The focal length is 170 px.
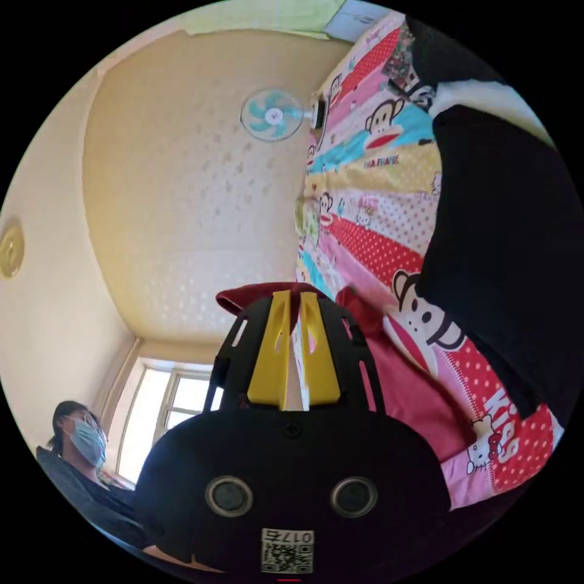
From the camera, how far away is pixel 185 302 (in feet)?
5.328

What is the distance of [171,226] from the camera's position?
3.648ft

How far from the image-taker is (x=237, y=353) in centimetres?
7.5

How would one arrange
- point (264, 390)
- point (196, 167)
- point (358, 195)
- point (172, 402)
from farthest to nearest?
1. point (172, 402)
2. point (196, 167)
3. point (358, 195)
4. point (264, 390)

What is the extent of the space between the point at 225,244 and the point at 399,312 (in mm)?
1313

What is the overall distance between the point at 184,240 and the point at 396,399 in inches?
63.00

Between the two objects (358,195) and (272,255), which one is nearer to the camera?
(358,195)

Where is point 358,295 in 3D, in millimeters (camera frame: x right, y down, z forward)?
(177, -10, 426)

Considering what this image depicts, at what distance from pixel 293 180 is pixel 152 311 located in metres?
2.085

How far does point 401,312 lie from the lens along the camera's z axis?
0.880 feet

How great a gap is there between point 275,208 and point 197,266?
860 mm

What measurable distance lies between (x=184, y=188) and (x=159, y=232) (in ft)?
1.510

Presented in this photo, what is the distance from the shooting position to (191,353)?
72.94 inches

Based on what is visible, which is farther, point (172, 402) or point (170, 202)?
point (172, 402)

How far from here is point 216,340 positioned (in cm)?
200.0

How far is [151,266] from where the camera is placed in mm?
1322

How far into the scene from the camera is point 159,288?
148.6 centimetres

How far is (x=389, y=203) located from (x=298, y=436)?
379mm

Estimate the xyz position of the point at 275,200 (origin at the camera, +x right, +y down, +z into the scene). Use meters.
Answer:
(-0.113, -0.687, 1.057)

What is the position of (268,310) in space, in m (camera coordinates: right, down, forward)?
(-0.013, 0.006, 0.098)

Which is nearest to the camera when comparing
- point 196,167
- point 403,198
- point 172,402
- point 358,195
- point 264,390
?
point 264,390

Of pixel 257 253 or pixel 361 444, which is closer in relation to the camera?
pixel 361 444

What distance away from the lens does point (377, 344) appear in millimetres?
318
